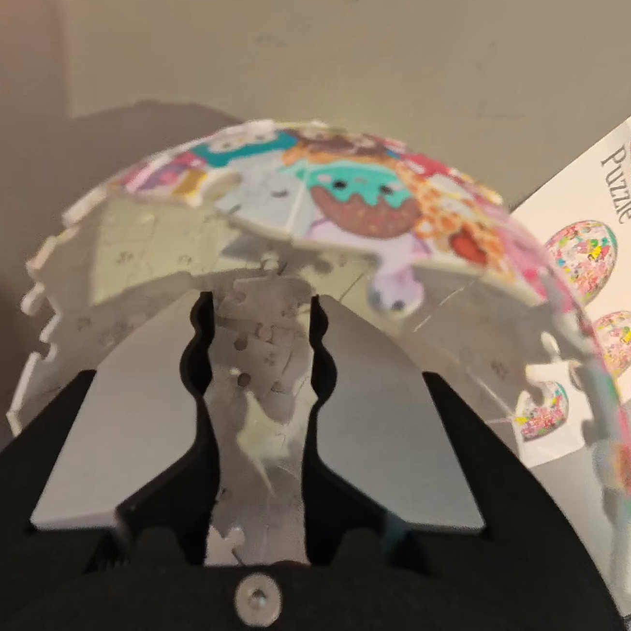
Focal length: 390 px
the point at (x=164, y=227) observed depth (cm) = 9.0
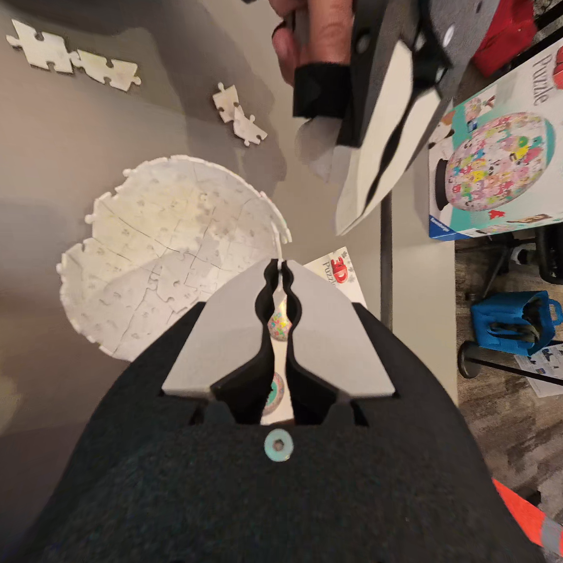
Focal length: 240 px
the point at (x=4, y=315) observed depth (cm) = 16.6
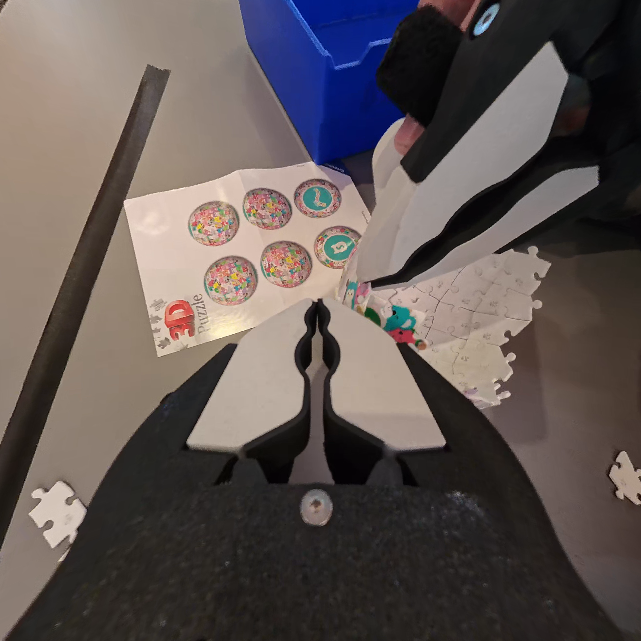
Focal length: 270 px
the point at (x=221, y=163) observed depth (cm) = 26.2
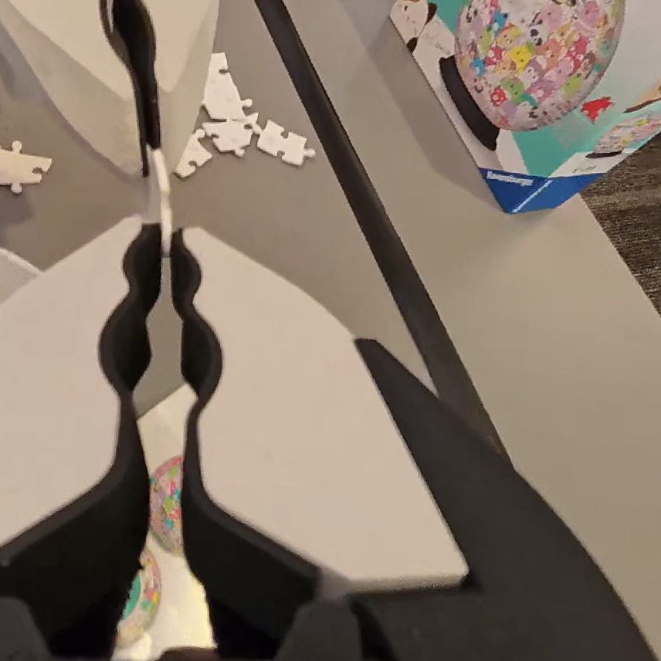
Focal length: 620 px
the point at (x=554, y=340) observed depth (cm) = 42.1
